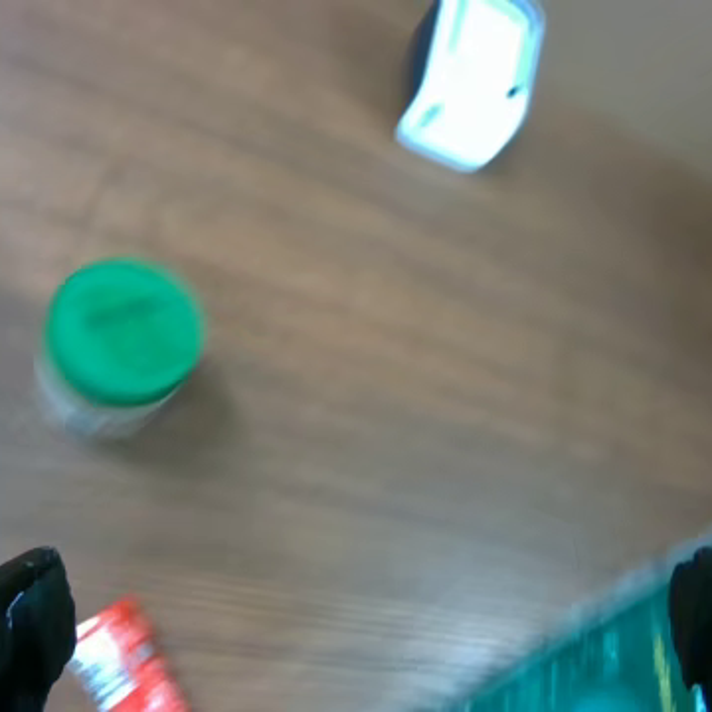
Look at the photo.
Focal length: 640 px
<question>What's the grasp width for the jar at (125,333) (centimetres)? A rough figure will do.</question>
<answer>Measured across, the jar at (125,333) comes to 6 cm.</answer>
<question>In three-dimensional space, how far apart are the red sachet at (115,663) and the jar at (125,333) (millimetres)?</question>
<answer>A string stretched from the red sachet at (115,663) to the jar at (125,333) would measure 160 mm.</answer>
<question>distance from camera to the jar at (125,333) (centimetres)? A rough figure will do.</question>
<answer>The range from the camera to the jar at (125,333) is 28 cm.</answer>
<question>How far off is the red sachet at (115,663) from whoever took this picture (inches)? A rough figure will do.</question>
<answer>The camera sees the red sachet at (115,663) at a depth of 12 in.</answer>
